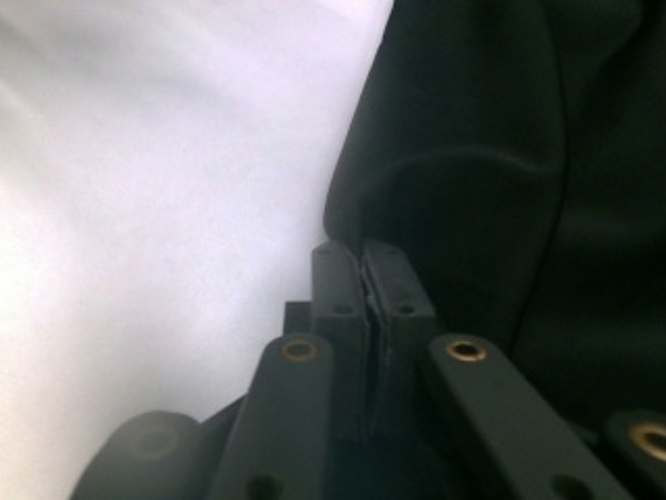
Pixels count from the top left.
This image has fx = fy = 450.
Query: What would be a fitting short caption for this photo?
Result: Gripper jaws at the edge of black fabric
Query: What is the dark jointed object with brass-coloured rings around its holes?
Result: A robotic gripper
Query: i need the depth for pixel (488, 369)
Tell me briefly.
Result: 67 mm from the camera.
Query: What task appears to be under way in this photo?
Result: Grasping or handling black fabric
Query: Which sits closer to the camera, pixel (202, 242) or pixel (292, 401), in this frame? Tell me briefly.
Result: The closer one is pixel (292, 401).
Query: I'm trying to figure out if pixel (560, 153) or pixel (350, 413) is closer to the camera. Which? Tell me briefly.
Result: Pixel (350, 413), it seems.
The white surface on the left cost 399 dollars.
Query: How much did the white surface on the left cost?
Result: 399 dollars
Query: Is the black fabric near (538, 188) less than 60 mm away from where the picture was taken?
Result: No
